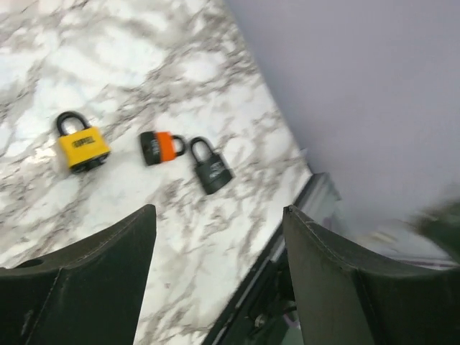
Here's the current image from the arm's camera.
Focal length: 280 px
Gripper needs to go left or right to reach the padlock seen at (85, 147)? Answer in a sentence. In this image, the padlock seen at (85, 147) sits on the gripper's left.
How far forward until the jaws are level with the padlock seen at (85, 147)? (Unit: centimetres) Answer in a sentence. Counting only the direction the gripper points, the padlock seen at (85, 147) is ahead of the jaw tips by 14.6 cm.
